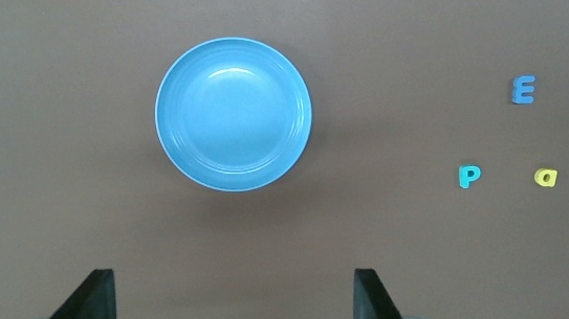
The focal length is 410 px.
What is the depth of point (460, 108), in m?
0.538
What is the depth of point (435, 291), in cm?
58.2
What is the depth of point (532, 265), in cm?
57.7
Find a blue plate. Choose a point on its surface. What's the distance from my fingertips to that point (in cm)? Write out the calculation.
Where the fingertips would meet: at (235, 278), depth ~ 16.4 cm
Blue plate: at (233, 104), depth ~ 52.8 cm
Forward = object depth - fingertip depth = 52.8 - 16.4 = 36.4 cm
Right of the fingertips ~ -2.6 cm
Down from the fingertips ~ -8.9 cm
Straight-line distance = sqrt(forward**2 + right**2 + down**2) = sqrt(36.4**2 + (-2.6)**2 + (-8.9)**2) = 37.6 cm
